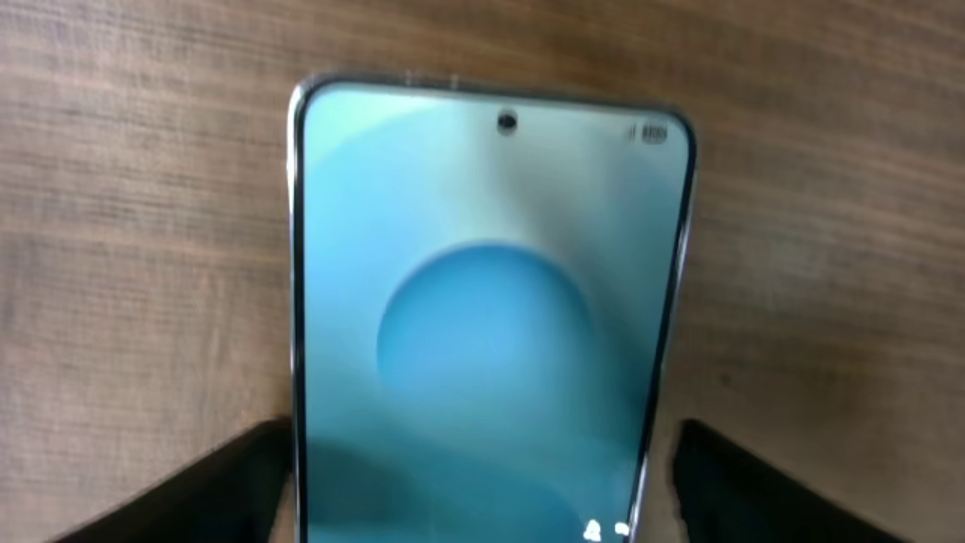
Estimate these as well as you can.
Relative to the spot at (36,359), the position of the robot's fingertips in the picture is lower.
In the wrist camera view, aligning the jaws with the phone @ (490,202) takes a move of 0 inches right and 2 inches up.
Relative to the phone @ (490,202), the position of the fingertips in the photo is lower.
